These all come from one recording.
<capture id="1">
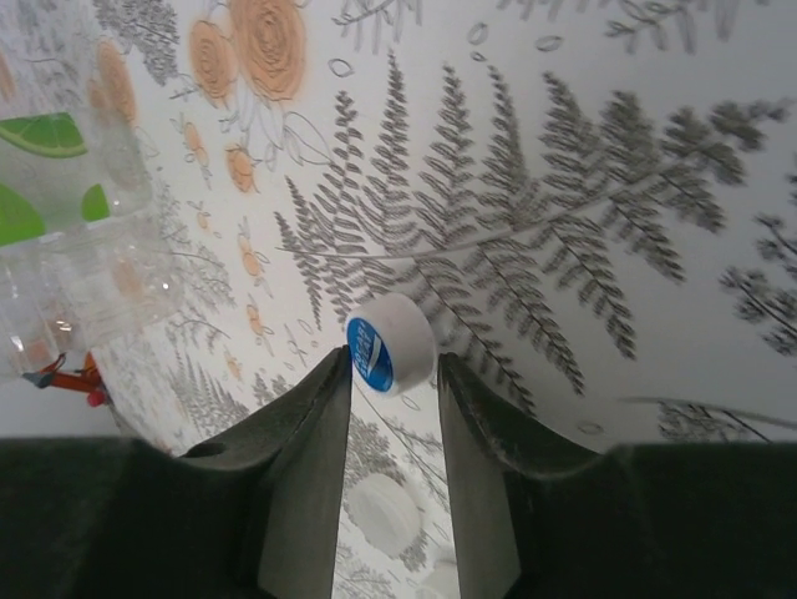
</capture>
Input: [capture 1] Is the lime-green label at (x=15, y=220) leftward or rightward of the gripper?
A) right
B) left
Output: B
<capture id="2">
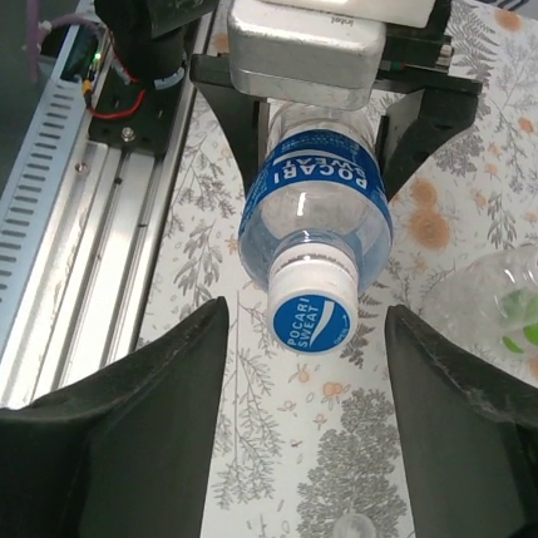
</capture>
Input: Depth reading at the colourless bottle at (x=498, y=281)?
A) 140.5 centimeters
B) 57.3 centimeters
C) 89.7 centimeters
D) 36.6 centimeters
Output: D
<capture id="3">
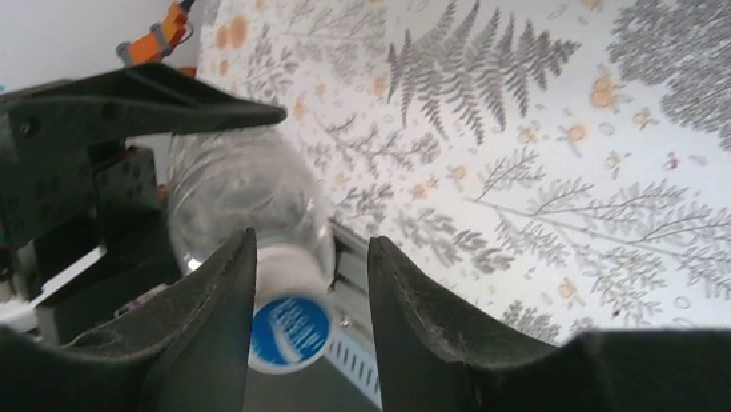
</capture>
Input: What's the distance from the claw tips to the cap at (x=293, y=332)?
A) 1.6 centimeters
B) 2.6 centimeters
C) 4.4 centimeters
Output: B
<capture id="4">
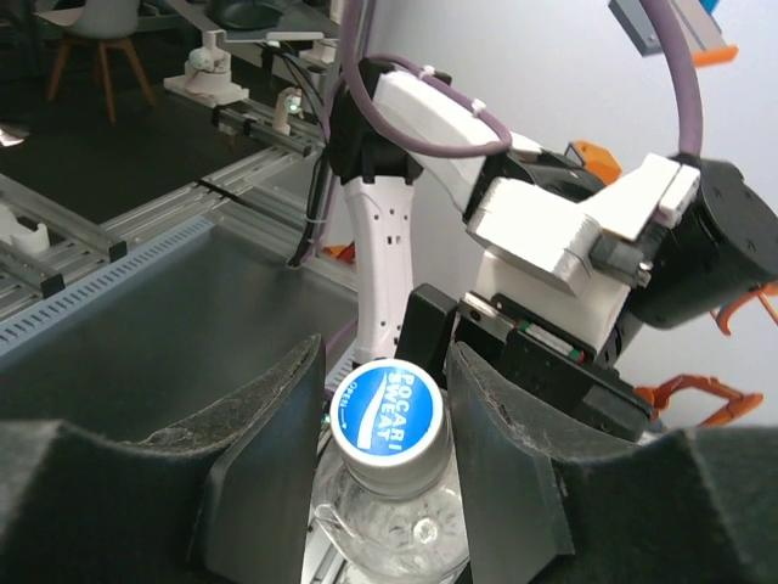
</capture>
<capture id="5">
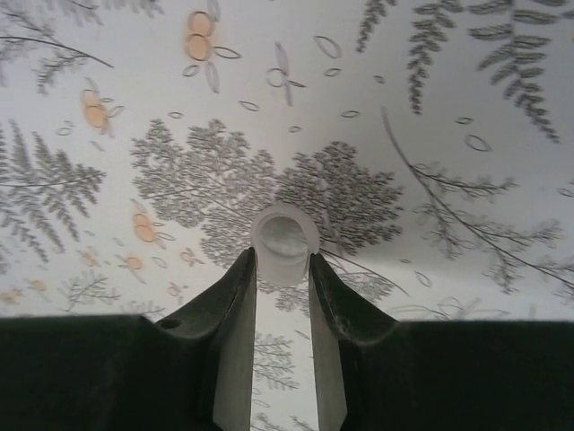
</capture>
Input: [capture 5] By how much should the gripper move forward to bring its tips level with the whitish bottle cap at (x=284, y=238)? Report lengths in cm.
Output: 1.1 centimeters
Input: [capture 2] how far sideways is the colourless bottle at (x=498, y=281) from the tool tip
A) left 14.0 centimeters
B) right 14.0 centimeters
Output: B
